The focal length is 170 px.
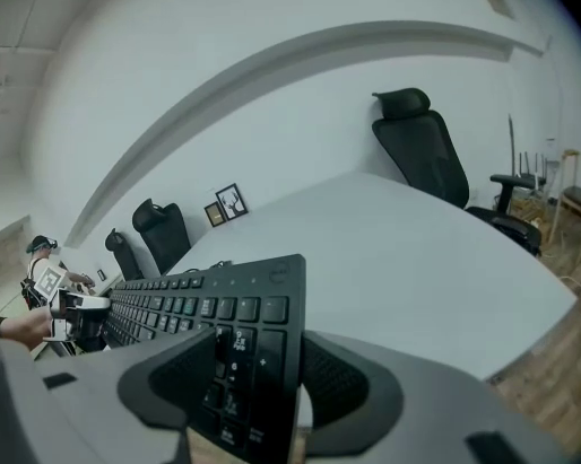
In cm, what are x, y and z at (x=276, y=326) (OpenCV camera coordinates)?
(-0.7, 5.6, 9.2)

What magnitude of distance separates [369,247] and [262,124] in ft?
2.743

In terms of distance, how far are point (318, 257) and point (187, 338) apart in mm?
290

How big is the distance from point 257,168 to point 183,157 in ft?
1.515

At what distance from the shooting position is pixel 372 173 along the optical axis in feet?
2.985

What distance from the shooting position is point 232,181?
94.3cm

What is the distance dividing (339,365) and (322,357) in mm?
13

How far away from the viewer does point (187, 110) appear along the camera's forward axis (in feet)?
2.411

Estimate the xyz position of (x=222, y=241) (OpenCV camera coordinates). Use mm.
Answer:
(-301, 37, 712)

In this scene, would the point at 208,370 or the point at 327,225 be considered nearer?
the point at 208,370

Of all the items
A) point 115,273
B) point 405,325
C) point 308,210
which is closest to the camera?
point 405,325

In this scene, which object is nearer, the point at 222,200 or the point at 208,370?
the point at 208,370

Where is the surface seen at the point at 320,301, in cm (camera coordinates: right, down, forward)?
(4.6, 10.2, 23.9)

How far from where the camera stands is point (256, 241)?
54.8 centimetres

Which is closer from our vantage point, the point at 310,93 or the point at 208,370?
the point at 208,370

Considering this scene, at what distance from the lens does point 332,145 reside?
0.861m

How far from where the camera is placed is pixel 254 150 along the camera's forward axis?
0.879m

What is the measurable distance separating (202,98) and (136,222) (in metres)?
0.867

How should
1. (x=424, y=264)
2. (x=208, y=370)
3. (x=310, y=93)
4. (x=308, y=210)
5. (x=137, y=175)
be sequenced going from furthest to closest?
(x=137, y=175) > (x=310, y=93) > (x=308, y=210) > (x=424, y=264) > (x=208, y=370)

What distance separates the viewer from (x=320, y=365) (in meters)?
0.076

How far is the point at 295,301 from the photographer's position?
0.319 feet

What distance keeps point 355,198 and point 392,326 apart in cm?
45.1

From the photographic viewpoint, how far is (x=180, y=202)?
0.988 meters
